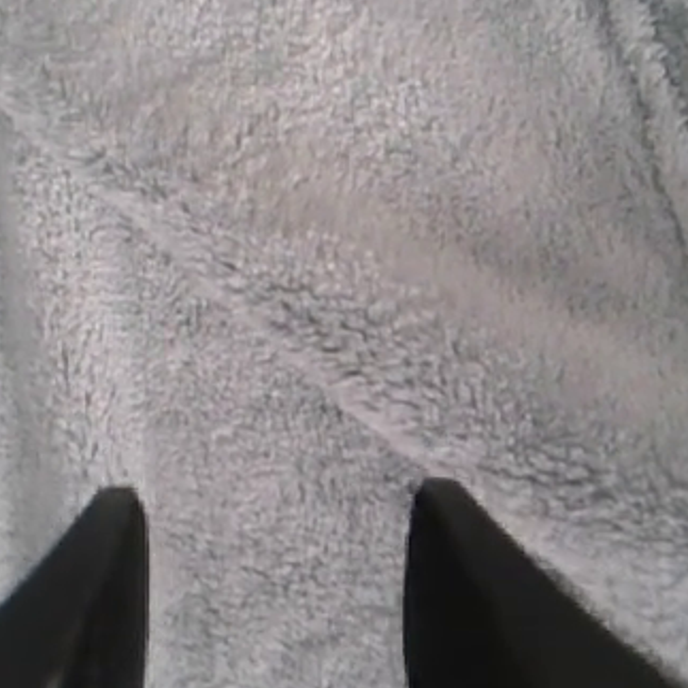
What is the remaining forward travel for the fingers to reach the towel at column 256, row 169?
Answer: 3.5 inches
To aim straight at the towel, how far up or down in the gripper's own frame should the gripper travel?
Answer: up 0.9 inches
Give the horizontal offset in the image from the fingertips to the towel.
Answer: left 0.1 inches
